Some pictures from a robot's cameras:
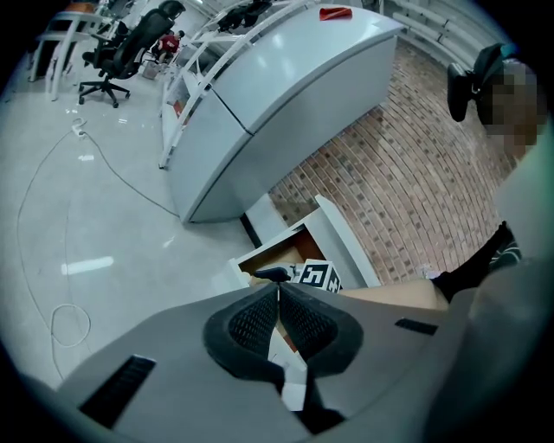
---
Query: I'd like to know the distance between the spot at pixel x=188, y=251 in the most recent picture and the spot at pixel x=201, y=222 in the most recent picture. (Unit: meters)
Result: approximately 0.250 metres
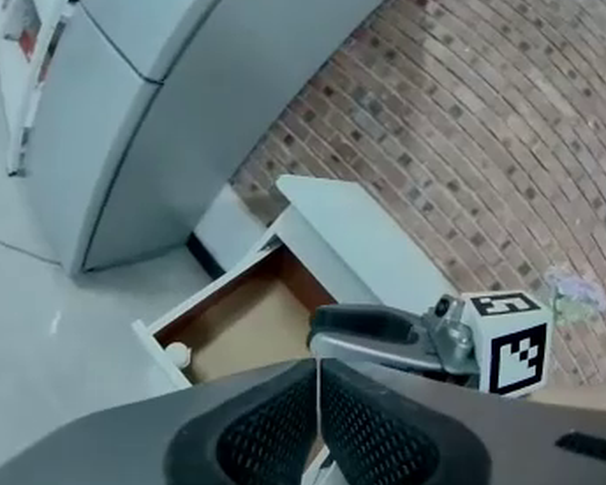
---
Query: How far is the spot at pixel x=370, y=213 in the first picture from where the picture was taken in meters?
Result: approximately 0.782 metres
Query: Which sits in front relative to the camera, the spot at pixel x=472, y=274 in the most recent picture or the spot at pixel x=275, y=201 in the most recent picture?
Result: the spot at pixel x=472, y=274 in the most recent picture
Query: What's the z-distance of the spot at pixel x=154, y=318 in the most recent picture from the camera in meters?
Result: approximately 0.878 metres
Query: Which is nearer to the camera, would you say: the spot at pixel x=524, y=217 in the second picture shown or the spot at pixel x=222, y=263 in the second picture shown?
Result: the spot at pixel x=524, y=217 in the second picture shown
